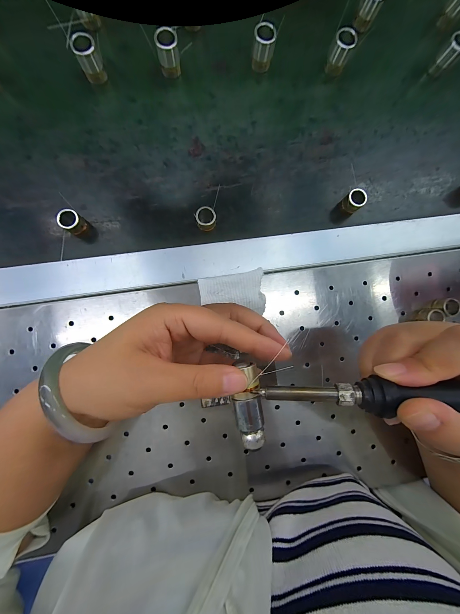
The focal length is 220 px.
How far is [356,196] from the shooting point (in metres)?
0.239

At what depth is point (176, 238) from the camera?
0.247 metres

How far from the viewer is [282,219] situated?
249 millimetres

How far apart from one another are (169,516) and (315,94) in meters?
0.446

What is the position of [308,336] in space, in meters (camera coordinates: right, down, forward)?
(0.085, 0.032, 0.246)

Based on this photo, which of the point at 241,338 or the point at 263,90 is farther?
the point at 263,90

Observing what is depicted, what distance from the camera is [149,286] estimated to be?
0.238m

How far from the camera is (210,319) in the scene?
0.476ft

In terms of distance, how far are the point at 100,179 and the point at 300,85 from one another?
0.846 feet

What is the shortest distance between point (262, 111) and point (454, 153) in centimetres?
23.7

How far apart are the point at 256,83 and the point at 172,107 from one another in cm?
10.3

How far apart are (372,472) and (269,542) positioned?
168mm

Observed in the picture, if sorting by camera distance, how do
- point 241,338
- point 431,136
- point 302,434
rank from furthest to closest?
1. point 431,136
2. point 302,434
3. point 241,338

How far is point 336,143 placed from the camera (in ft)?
0.859

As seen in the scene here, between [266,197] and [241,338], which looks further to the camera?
[266,197]

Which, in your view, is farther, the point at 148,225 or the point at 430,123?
the point at 430,123

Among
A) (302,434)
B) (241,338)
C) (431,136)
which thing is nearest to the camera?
(241,338)

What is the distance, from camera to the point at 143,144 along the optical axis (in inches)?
9.85

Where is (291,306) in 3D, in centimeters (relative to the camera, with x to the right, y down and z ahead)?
(6.7, -0.1, 24.4)

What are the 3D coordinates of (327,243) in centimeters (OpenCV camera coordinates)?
(10.8, -7.0, 24.9)

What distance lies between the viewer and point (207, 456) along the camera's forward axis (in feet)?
0.769

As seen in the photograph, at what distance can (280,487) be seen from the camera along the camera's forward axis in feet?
0.767

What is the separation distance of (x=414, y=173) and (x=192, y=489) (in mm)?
432
